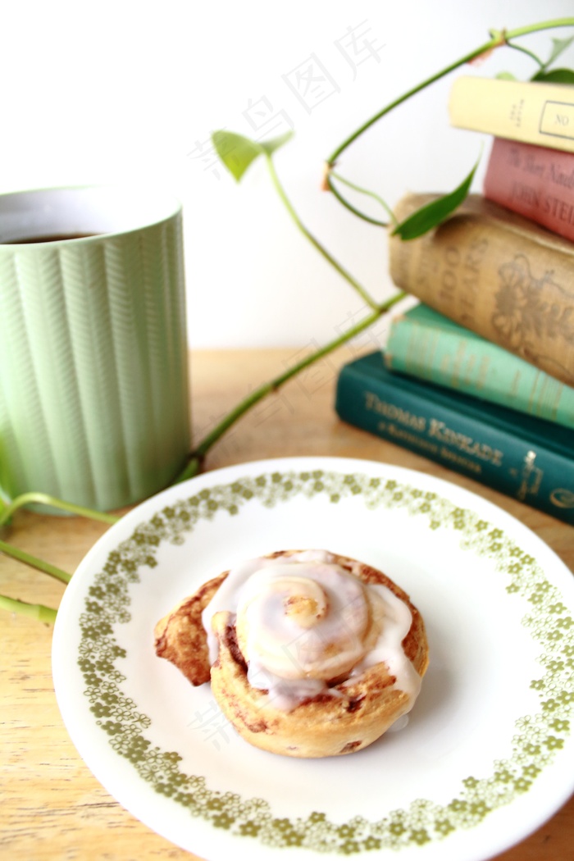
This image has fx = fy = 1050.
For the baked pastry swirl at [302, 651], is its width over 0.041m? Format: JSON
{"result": true}

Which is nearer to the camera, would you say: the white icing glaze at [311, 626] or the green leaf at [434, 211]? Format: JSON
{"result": "white icing glaze"}

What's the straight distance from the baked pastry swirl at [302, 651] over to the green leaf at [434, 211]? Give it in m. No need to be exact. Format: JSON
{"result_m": 0.23}

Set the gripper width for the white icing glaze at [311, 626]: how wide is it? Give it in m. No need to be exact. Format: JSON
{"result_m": 0.07}

